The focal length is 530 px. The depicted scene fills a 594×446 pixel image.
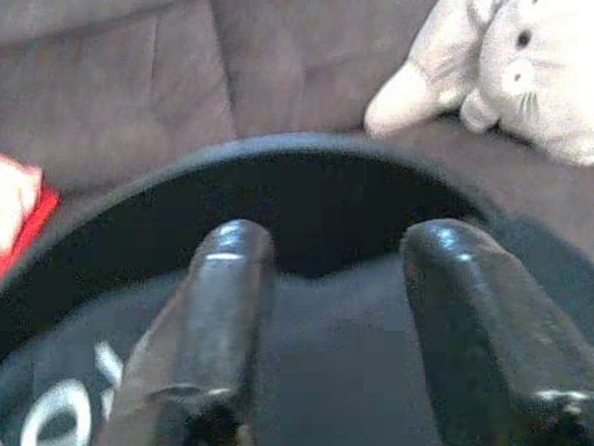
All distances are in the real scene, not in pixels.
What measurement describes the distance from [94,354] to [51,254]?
6.39 inches

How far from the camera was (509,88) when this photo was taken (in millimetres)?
766

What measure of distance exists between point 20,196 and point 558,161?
0.891m

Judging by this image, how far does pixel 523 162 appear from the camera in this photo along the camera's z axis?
75.4 cm

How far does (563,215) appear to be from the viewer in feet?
2.200

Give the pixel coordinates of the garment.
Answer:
(332, 390)

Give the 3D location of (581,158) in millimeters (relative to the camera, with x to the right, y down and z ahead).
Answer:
(392, -88, 733)

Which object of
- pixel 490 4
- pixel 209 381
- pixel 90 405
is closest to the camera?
pixel 209 381

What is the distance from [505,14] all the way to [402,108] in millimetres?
210

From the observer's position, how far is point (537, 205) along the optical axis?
27.13 inches

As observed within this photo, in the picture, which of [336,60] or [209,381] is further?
[336,60]

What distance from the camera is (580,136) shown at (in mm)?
720

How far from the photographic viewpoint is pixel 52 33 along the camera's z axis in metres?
0.980

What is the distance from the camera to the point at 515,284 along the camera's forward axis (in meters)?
0.070

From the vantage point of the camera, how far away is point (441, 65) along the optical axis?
85.7cm

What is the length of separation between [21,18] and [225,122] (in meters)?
0.424

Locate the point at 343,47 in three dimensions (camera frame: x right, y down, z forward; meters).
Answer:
(0.082, -0.312, 0.945)

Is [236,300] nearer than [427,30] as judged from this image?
Yes
